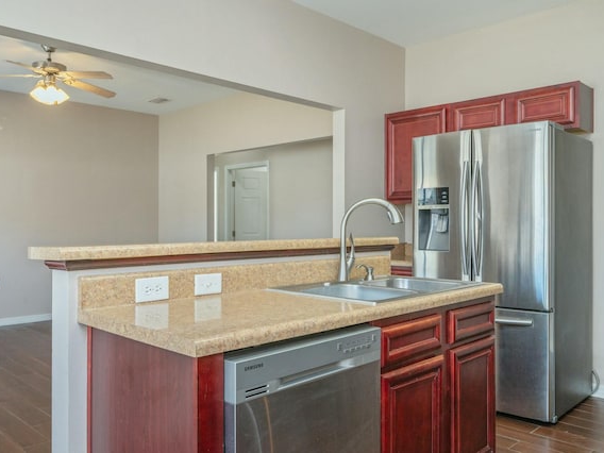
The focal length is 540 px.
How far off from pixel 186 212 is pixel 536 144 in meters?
4.85

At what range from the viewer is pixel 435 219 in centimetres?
366

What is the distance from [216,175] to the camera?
7.13 m

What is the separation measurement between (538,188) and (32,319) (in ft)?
18.6

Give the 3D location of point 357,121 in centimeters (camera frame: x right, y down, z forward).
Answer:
(45, -85, 435)

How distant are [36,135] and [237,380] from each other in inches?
235

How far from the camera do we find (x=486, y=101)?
388 centimetres

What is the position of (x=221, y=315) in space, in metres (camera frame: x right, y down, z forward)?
(-0.24, 0.27, 1.61)

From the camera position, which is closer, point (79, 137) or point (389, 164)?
point (389, 164)

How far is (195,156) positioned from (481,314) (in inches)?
206

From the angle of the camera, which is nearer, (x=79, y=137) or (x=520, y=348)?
(x=520, y=348)

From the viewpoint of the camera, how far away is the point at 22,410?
3381mm

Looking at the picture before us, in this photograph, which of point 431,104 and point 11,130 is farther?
point 11,130

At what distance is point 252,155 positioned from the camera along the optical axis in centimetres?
685

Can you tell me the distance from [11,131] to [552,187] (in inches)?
224

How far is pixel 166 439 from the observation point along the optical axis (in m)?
1.37

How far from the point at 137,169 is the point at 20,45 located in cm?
291

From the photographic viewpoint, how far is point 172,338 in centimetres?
132

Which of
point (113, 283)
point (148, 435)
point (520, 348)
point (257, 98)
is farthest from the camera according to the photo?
point (257, 98)

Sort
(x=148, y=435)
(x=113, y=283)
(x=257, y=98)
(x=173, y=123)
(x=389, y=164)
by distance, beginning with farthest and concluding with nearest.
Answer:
(x=173, y=123)
(x=257, y=98)
(x=389, y=164)
(x=113, y=283)
(x=148, y=435)

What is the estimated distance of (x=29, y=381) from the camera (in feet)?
13.1

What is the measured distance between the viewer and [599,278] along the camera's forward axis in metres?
3.71

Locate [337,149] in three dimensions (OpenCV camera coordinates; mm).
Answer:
(285, -617, 4289)
